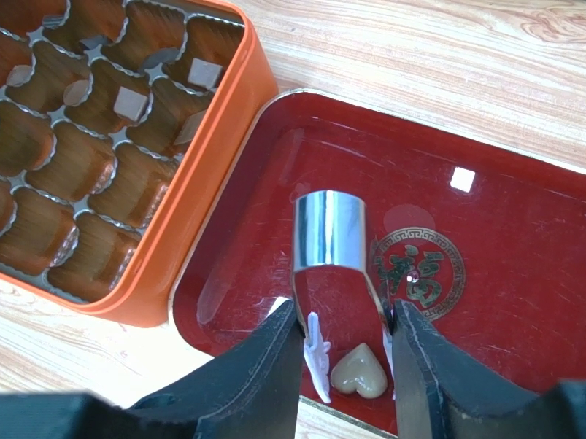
Operator: Gripper fingertips to the red tray at <538, 239>, straight line: at most 0.09 m?
Robot: No
Operator: As pictured, are the gripper fingers to the left or the right of the orange box at <48, 187>?
Robot: Right
